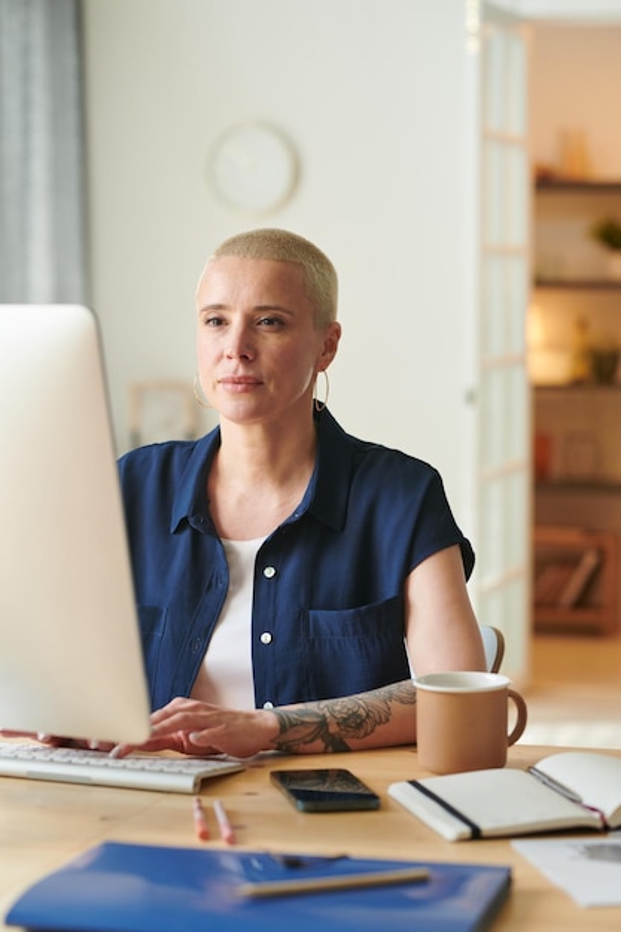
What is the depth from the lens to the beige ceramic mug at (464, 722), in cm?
220.9
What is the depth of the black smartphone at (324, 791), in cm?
211.9
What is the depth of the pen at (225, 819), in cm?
202.4
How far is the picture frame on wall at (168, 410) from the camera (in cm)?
643.5
